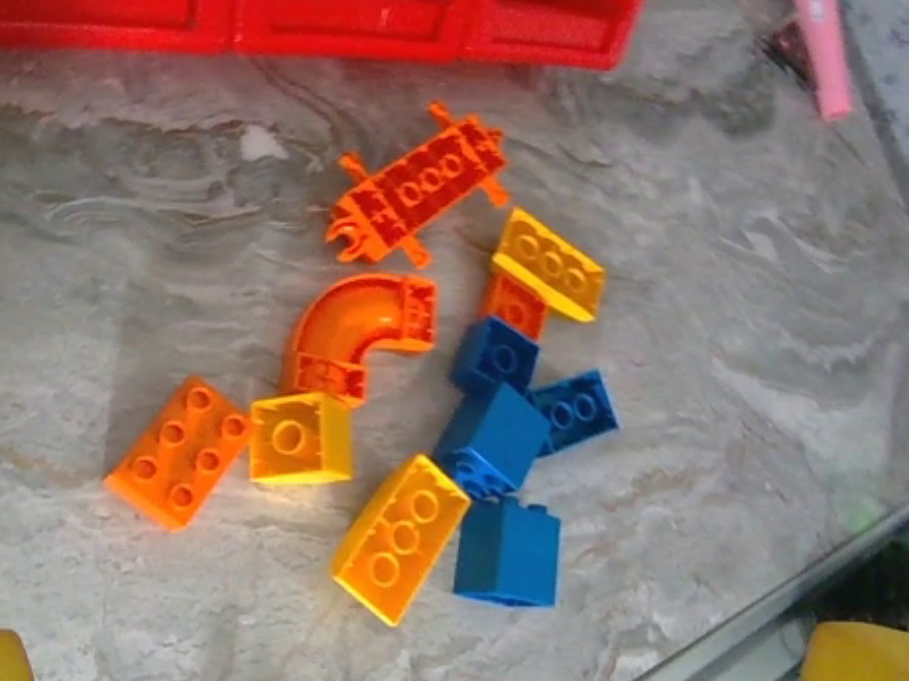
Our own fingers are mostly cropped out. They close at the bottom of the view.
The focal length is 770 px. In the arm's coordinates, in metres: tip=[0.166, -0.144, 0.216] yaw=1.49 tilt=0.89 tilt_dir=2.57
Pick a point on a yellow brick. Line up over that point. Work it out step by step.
Yellow brick: pixel (302, 433)
Where the gripper would land: (110, 640)
Error right in the image ≈ 0.059 m
Error up in the image ≈ 0.076 m
Image right, in the arm's axes = (cos(yaw), sin(yaw)) = (cos(1.49), sin(1.49)) = (0.081, 0.997)
Image up, in the arm's axes = (-sin(yaw), cos(yaw)) = (-0.997, 0.081)
Move = error right * image right + error up * image up = 0.059 * (0.081, 0.997) + 0.076 * (-0.997, 0.081) = (-0.071, 0.065) m
Target = tip + move = (0.166, -0.144) + (-0.071, 0.065) = (0.095, -0.079) m
Length of the move = sqrt((-0.071)^2 + 0.065^2) = 0.096 m
Lined up to begin with (within 0.02 m)? 0.096 >= 0.02, so no
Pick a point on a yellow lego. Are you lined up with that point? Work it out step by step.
Yellow lego: pixel (388, 552)
Where the gripper would land: (110, 640)
Error right in the image ≈ 0.100 m
Error up in the image ≈ 0.033 m
Image right, in the arm's axes = (cos(yaw), sin(yaw)) = (cos(1.49), sin(1.49)) = (0.081, 0.997)
Image up, in the arm's axes = (-sin(yaw), cos(yaw)) = (-0.997, 0.081)
Move = error right * image right + error up * image up = 0.100 * (0.081, 0.997) + 0.033 * (-0.997, 0.081) = (-0.025, 0.102) m
Target = tip + move = (0.166, -0.144) + (-0.025, 0.102) = (0.141, -0.042) m
Length of the move = sqrt((-0.025)^2 + 0.102^2) = 0.105 m
Lined up (within 0.02 m)? 0.105 >= 0.02, so no
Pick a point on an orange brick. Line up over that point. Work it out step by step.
Orange brick: pixel (180, 459)
Where the gripper would land: (110, 640)
Error right in the image ≈ 0.014 m
Error up in the image ≈ 0.061 m
Image right, in the arm's axes = (cos(yaw), sin(yaw)) = (cos(1.49), sin(1.49)) = (0.081, 0.997)
Image up, in the arm's axes = (-sin(yaw), cos(yaw)) = (-0.997, 0.081)
Move = error right * image right + error up * image up = 0.014 * (0.081, 0.997) + 0.061 * (-0.997, 0.081) = (-0.060, 0.019) m
Target = tip + move = (0.166, -0.144) + (-0.060, 0.019) = (0.106, -0.125) m
Length of the move = sqrt((-0.060)^2 + 0.019^2) = 0.063 m
Lined up to begin with (within 0.02 m)? 0.063 >= 0.02, so no
